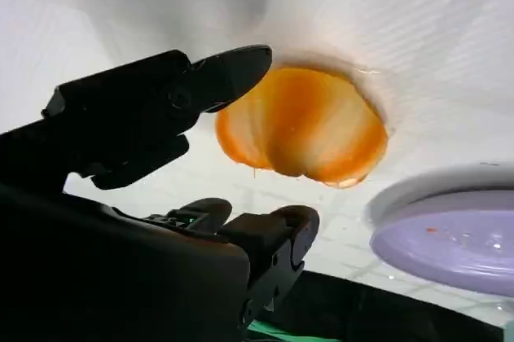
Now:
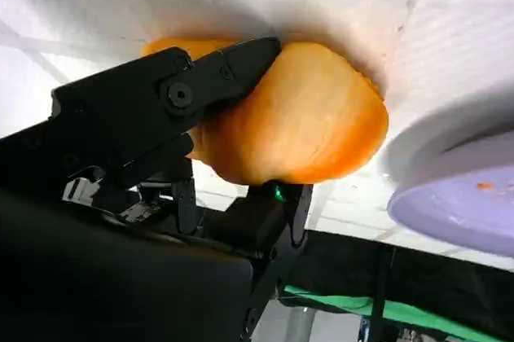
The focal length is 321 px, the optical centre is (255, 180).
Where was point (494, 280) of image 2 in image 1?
[444, 326]
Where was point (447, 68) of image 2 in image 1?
[409, 162]
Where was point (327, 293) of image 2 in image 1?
[300, 333]
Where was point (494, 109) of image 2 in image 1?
[433, 185]
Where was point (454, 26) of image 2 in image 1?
[413, 145]
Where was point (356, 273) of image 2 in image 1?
[327, 315]
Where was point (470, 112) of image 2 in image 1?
[421, 185]
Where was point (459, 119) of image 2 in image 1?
[415, 188]
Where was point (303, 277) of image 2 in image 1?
[279, 317]
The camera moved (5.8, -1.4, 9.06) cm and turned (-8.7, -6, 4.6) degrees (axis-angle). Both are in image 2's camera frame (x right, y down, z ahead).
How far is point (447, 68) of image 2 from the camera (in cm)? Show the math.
In image 1: (409, 162)
Lens distortion: small
Without the rotation = (409, 162) rotated by (8.7, 6, -4.6) degrees = (453, 95)
Parallax in y = 95 - 68 = 27 px
Pixels from centre = 95 - 180 = -85 px
Depth = (focal length × move down - pixels from centre × move ahead) / parallax = (321 × (-1.4) - (-85) × 9.06) / 27 = (-449.4 - (-770.1)) / 27 = 320.7 / 27 = 11.9 cm
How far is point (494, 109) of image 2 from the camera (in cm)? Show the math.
In image 1: (433, 185)
Lens distortion: small
Without the rotation = (433, 185) rotated by (8.7, 6, -4.6) degrees = (480, 118)
Parallax in x = 480 - 494 = -14 px
Pixels from centre = 480 - 255 = 225 px
Depth = (focal length × move right - pixels from centre × move ahead) / parallax = (321 × 5.8 - 225 × 9.06) / (-14) = (1861.8 - 2038.5) / (-14) = -176.7 / (-14) = 12.6 cm
